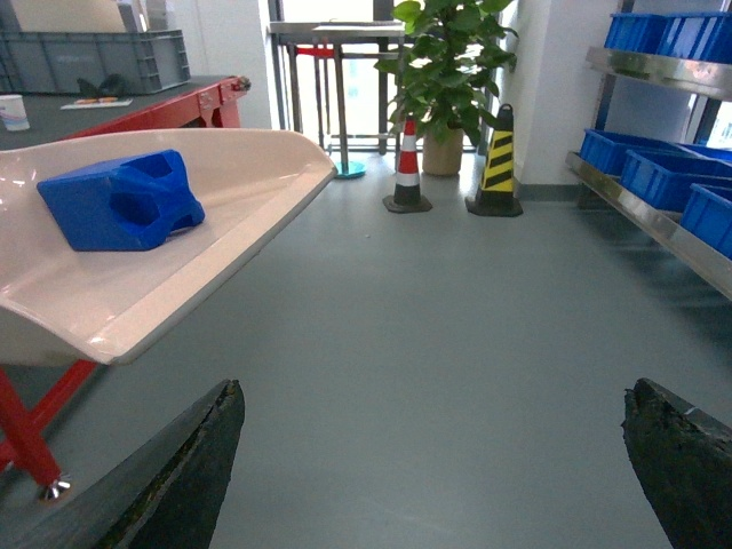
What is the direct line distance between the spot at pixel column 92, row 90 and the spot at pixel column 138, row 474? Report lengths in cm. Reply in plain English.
Roughly 212.1 centimeters in a straight line.

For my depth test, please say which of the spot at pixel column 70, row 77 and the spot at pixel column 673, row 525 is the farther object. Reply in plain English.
The spot at pixel column 70, row 77 is farther.

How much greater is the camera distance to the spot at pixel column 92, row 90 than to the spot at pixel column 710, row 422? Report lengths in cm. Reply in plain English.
Around 165.3 centimeters deeper.

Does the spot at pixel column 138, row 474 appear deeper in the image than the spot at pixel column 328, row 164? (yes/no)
no

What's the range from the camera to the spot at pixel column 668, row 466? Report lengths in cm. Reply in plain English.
That's 7.9 centimeters.

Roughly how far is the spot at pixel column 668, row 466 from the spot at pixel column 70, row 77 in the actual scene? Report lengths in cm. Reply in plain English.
I'd say 237.1 centimeters.

